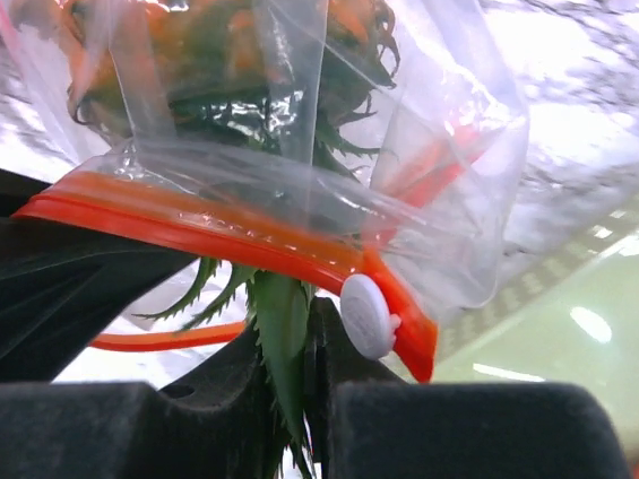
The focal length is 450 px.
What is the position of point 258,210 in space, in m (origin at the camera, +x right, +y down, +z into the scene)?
(-0.013, -0.006, 0.096)

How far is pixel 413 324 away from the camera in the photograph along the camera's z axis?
93 millimetres

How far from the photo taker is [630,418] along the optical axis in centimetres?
3.2

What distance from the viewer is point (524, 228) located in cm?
28.3

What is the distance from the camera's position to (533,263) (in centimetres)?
28.5

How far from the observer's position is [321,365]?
0.316ft

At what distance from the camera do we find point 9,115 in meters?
0.37

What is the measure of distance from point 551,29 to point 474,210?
0.11 meters

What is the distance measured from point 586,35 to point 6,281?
11.97 inches

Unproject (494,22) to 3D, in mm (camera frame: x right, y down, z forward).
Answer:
(106, -131, 269)

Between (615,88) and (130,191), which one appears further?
(615,88)

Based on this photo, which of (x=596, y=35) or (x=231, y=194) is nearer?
(x=231, y=194)

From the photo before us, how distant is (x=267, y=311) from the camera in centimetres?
11.1

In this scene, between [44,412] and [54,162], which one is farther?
[54,162]

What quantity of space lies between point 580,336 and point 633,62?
0.545 ft

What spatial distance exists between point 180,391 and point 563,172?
272 mm

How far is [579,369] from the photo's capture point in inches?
11.22

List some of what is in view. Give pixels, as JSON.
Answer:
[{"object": "clear zip-top bag", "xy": [452, 135]}]
